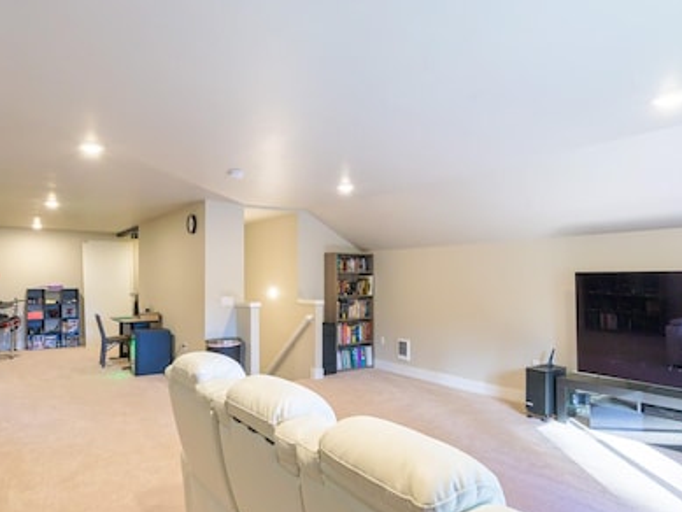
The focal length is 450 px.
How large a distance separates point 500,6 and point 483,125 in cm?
114

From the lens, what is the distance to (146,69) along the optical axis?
2.18 meters

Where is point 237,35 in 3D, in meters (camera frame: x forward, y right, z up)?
(1.91, -0.44, 0.91)

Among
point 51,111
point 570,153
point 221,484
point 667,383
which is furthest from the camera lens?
point 667,383

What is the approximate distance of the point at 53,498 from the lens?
8.32 ft

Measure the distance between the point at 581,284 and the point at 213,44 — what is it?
3.91 metres

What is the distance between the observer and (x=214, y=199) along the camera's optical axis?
5.35 m

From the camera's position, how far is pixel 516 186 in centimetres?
395

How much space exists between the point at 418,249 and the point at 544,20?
423cm

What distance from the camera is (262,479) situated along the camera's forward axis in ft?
4.37

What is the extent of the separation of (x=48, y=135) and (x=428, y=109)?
8.46 ft

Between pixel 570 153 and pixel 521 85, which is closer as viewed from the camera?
pixel 521 85

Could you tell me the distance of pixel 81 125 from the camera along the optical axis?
291 centimetres

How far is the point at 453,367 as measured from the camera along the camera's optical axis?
5.50 metres

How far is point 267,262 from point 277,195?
1752 millimetres

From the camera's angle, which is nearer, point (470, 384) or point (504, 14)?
point (504, 14)

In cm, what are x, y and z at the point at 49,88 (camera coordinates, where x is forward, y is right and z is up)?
(234, -155, 88)

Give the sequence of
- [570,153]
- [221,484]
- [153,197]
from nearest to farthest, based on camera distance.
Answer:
[221,484]
[570,153]
[153,197]

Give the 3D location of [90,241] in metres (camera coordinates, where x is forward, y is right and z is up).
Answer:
(8.68, -5.01, 0.28)

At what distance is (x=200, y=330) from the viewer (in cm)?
548

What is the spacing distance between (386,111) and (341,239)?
3827 mm

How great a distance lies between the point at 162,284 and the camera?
21.8 ft

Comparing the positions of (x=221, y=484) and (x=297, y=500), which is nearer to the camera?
(x=297, y=500)
